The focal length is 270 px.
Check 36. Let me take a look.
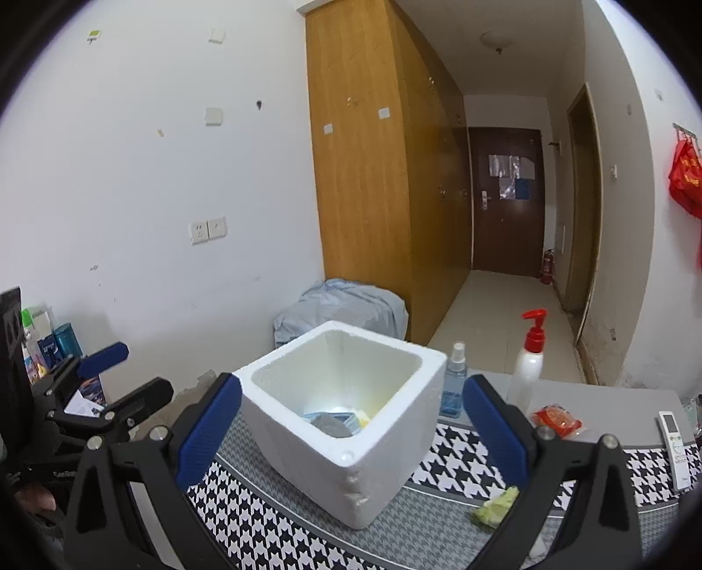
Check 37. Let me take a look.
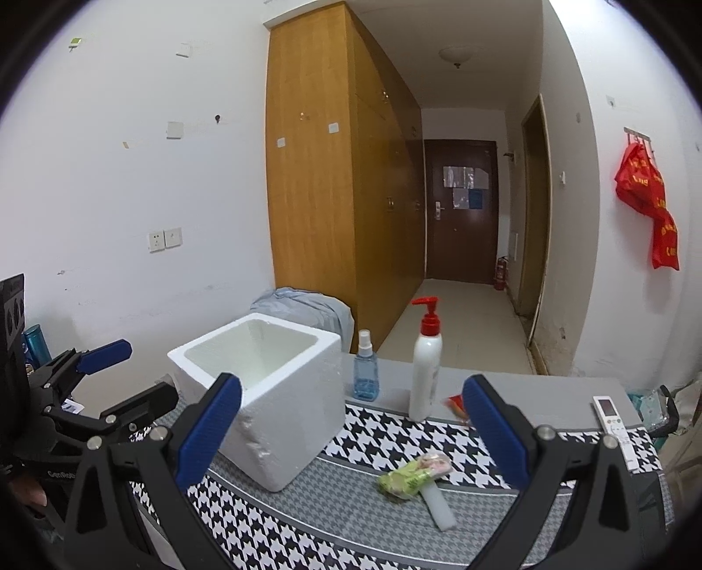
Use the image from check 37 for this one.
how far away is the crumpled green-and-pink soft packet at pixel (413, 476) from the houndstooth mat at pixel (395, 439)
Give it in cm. Roughly 10.8 centimetres in a straight line.
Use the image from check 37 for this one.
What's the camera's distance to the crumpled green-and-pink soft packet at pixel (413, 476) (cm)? It's 25.1 centimetres away.
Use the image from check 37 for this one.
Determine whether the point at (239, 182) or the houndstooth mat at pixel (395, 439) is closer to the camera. Closer: the houndstooth mat at pixel (395, 439)
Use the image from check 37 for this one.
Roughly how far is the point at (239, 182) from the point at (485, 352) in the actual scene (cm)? Best guess: 206.4 centimetres.
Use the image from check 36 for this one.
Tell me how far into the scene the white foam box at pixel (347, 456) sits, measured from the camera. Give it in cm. About 16.9 centimetres from the camera.
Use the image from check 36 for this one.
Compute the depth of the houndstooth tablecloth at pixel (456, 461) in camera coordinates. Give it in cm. I'd say 29.9 centimetres.
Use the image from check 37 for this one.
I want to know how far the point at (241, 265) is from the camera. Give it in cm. Maybe 145.1 centimetres.
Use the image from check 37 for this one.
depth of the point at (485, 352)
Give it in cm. 187.9 centimetres.
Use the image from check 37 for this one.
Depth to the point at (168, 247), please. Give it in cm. Depth: 100.0 centimetres.
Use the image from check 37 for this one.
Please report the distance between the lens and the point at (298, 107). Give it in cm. Estimated at 128.7 centimetres.
